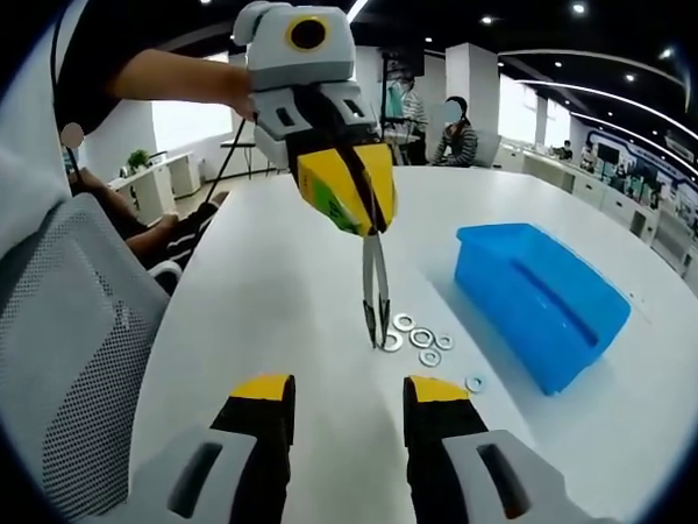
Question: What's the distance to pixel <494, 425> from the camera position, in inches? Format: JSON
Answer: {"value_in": 4.2}

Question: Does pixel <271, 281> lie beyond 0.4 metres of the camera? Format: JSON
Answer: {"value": false}

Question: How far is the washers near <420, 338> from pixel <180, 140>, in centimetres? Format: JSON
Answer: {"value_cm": 495.0}

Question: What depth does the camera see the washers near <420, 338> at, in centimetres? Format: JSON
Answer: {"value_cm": 17.4}

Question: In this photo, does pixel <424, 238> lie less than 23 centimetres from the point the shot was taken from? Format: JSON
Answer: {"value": false}

